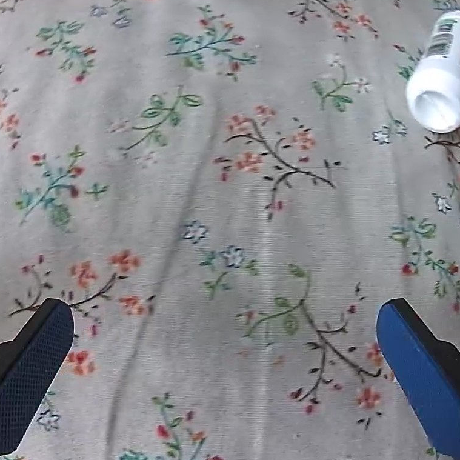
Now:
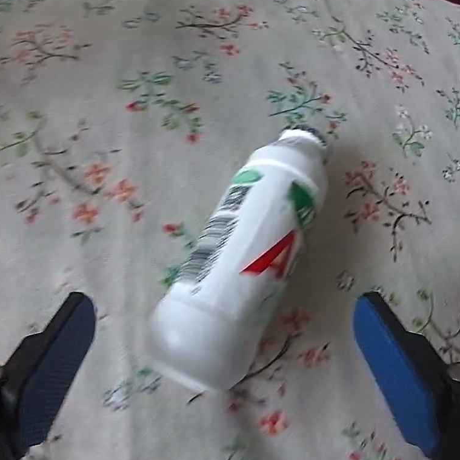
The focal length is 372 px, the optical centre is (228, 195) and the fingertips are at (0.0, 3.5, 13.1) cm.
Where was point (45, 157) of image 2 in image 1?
out of view
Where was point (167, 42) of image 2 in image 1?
out of view
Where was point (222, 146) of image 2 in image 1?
[413, 16]
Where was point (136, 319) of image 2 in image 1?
[388, 90]
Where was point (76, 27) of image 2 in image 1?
out of view
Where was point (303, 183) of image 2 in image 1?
out of view
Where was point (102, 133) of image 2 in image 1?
out of view
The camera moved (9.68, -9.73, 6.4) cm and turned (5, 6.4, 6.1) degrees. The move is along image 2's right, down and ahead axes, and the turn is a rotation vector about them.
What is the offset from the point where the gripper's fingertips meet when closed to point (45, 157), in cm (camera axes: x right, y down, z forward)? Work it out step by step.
Same point in image 1: out of view, so can't triangulate
Estimated depth ≈ 16.0 cm
Right of the camera ≈ -8.6 cm
Down from the camera ≈ -1.8 cm
From the fingertips = (right, down, depth) - fingertips = (-8.6, -1.8, 16.0) - (0.0, 3.5, 13.1) = (-8.6, -5.3, 2.9) cm
Between the fingers? no
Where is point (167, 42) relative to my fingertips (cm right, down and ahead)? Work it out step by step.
Same point in image 1: out of view, so can't triangulate
Estimated depth ≈ 20.4 cm
Right of the camera ≈ -3.6 cm
Down from the camera ≈ -9.0 cm
From the fingertips = (right, down, depth) - fingertips = (-3.6, -9.0, 20.4) - (0.0, 3.5, 13.1) = (-3.6, -12.5, 7.3) cm
Between the fingers? no
